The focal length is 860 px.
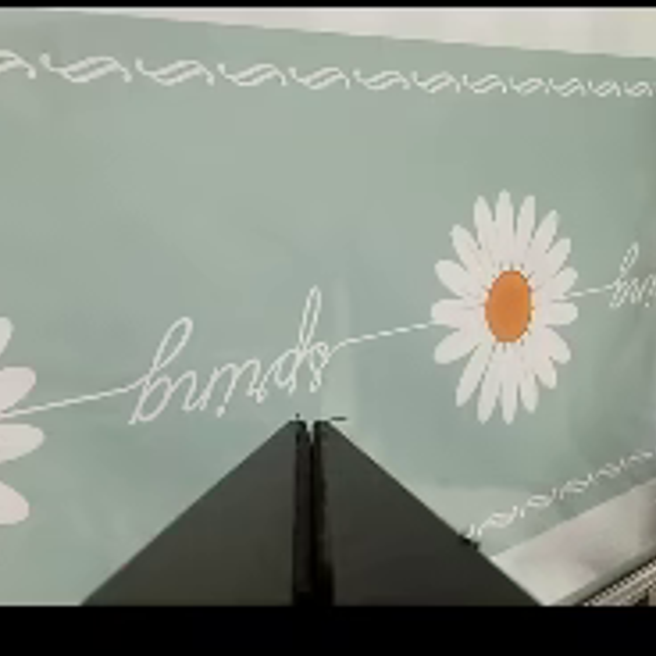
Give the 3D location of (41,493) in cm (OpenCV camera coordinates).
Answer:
(-9.9, 5.7, 29.5)

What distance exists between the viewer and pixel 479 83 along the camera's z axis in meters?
0.422

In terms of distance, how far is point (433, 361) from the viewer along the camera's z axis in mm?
414

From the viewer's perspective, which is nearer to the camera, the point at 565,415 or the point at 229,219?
the point at 229,219

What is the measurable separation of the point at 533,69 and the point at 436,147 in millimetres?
85

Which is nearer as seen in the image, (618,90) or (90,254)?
(90,254)

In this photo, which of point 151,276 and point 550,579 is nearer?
point 151,276

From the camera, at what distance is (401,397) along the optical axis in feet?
1.318

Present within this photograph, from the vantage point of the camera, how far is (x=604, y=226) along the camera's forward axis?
0.496m

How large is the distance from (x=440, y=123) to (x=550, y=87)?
0.089 m

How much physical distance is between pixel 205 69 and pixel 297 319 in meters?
0.107

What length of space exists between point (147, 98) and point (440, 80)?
0.155 meters

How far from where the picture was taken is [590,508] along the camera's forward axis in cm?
50.4

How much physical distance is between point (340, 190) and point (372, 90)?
1.92 inches

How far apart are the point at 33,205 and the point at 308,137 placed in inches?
4.79

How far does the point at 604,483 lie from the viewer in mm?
511

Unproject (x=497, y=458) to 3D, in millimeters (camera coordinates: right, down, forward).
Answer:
(88, 68, 449)

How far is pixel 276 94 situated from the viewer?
1.137 feet

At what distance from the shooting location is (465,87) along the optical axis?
416 mm

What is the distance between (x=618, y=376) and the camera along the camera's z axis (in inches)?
20.25

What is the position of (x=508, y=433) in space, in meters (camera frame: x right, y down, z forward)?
(0.095, 0.056, 0.453)
